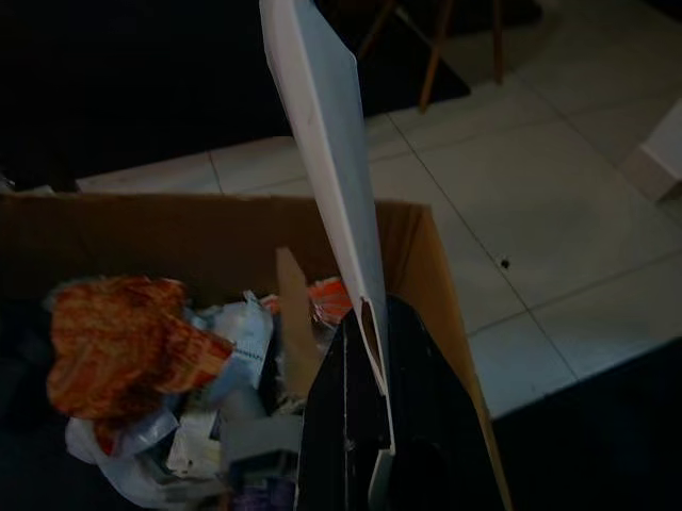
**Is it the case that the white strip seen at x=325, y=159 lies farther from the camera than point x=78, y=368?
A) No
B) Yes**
A

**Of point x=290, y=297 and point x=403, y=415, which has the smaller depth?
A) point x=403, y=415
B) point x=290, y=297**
A

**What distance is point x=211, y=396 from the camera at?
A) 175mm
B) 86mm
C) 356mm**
C

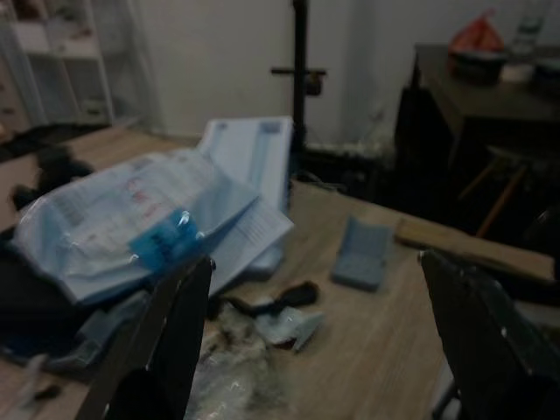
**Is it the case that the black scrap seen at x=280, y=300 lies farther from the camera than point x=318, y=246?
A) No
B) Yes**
A

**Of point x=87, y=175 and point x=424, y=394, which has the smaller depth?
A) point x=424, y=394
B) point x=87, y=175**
A

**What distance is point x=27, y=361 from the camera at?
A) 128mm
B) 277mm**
B

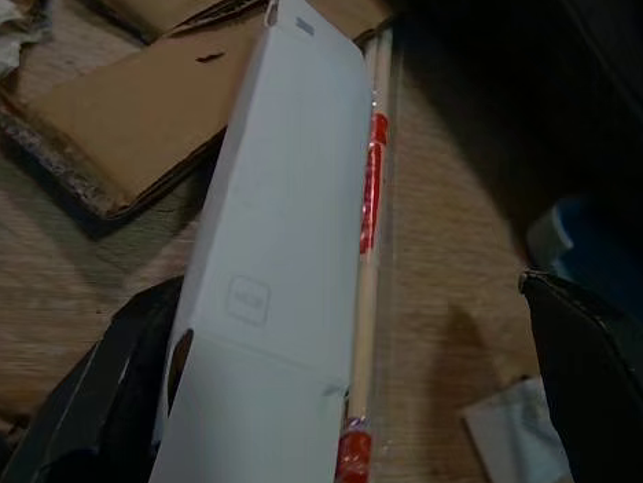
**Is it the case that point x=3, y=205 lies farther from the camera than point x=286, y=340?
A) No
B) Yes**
B

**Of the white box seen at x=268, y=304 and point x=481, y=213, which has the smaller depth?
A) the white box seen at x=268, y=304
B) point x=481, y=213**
A

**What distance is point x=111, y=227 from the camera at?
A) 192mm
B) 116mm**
B

